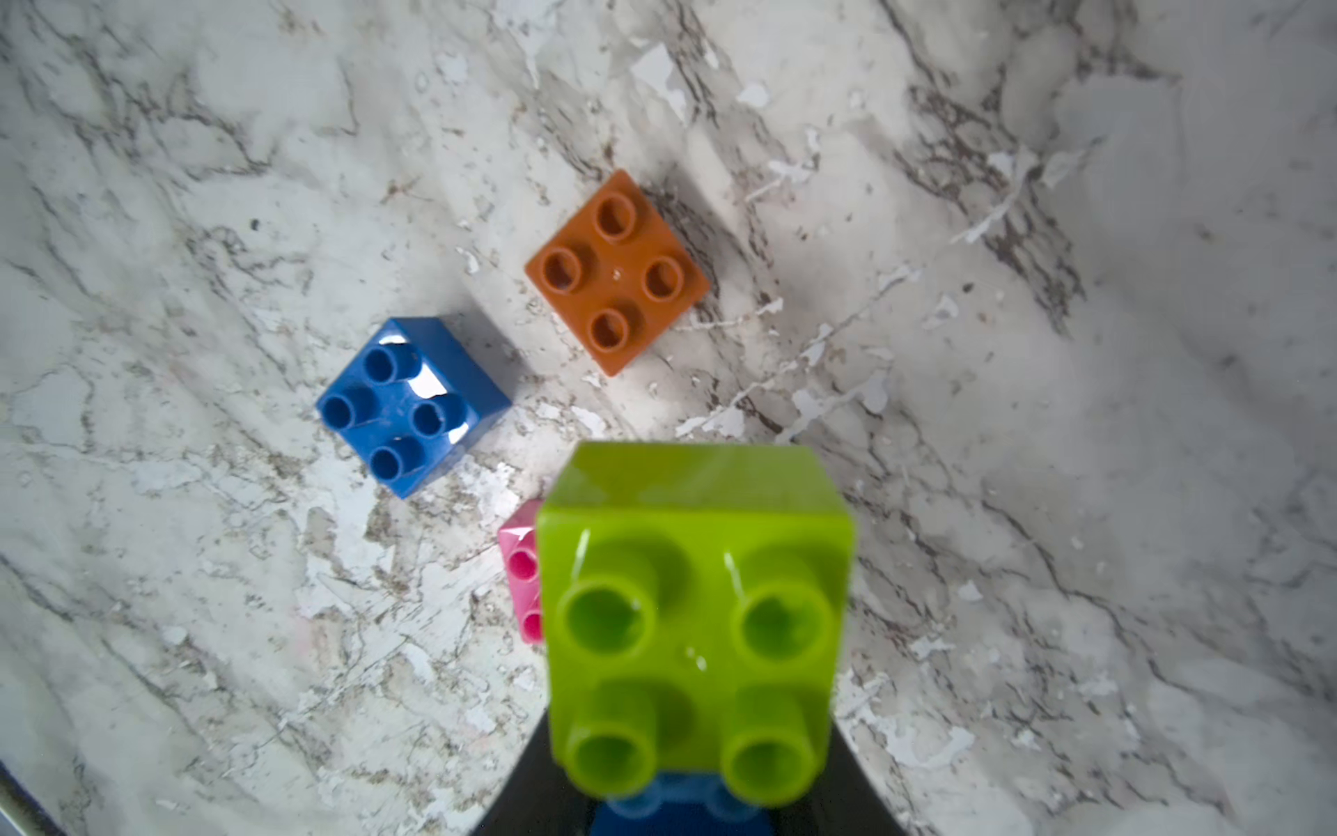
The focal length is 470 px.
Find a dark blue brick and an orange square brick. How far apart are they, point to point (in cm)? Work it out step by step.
Dark blue brick: pixel (411, 405), depth ≈ 11.6 cm
Orange square brick: pixel (615, 271), depth ≈ 10.7 cm
Offset across the image ≈ 5.9 cm
Depth offset = 11.6 − 10.7 = 0.9 cm
Total distance = √(offset across the image² + depth offset²) = √(5.9² + 0.9²) = 6.0 cm
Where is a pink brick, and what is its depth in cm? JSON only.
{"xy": [517, 529], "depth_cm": 12.4}
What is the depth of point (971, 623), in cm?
13.7
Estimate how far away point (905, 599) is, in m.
0.137
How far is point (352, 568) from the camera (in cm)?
14.7
